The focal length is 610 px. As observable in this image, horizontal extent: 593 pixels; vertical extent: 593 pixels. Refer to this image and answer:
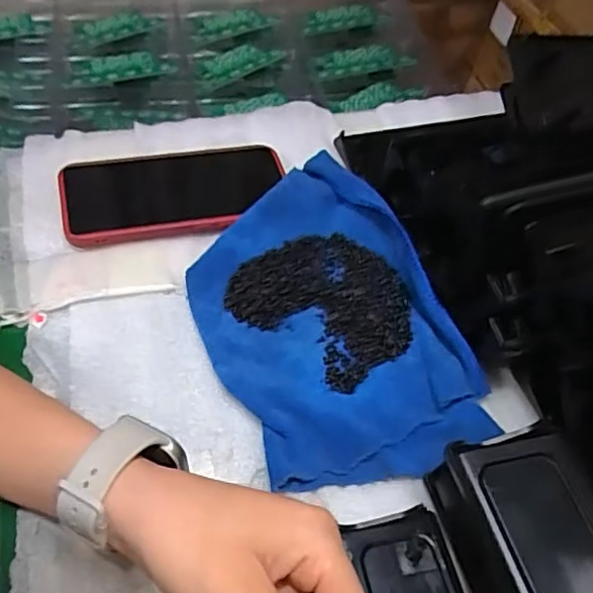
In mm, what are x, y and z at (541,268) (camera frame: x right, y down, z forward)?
(136, -15, 347)

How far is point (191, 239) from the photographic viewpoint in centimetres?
42.8

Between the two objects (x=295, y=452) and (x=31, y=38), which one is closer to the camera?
(x=295, y=452)

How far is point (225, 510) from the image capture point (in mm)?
237

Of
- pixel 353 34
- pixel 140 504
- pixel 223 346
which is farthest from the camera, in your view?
pixel 353 34

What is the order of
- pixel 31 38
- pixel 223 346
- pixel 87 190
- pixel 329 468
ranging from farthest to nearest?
pixel 31 38 → pixel 87 190 → pixel 223 346 → pixel 329 468

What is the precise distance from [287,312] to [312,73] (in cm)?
53.3

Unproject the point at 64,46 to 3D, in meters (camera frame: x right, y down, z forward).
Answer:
(-0.294, -0.315, 0.776)

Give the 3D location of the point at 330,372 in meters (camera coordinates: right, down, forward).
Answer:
(0.021, 0.046, 0.371)

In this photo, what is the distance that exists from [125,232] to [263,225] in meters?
0.094

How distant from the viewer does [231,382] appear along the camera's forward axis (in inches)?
13.98

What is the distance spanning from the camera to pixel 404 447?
342 millimetres

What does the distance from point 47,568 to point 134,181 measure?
0.281 metres

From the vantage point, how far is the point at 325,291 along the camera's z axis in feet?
1.336

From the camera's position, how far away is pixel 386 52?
846 millimetres

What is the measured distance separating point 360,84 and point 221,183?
1.357ft

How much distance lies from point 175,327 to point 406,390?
0.491ft

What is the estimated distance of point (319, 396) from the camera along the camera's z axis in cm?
35.4

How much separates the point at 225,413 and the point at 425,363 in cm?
12.7

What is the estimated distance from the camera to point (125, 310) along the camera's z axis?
1.275ft

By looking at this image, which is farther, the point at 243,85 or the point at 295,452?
the point at 243,85

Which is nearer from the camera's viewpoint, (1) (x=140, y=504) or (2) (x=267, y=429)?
(1) (x=140, y=504)

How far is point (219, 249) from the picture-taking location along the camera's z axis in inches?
15.93
